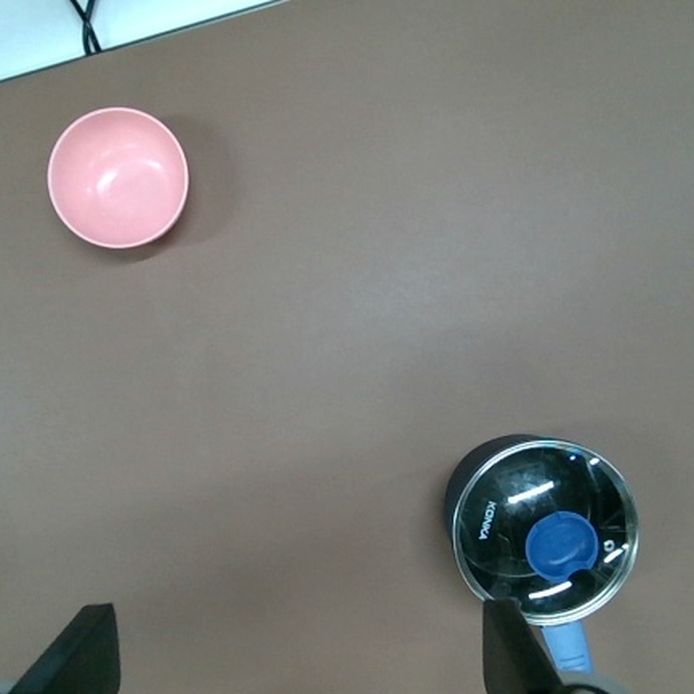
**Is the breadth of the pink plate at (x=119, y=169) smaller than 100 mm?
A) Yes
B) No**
B) No

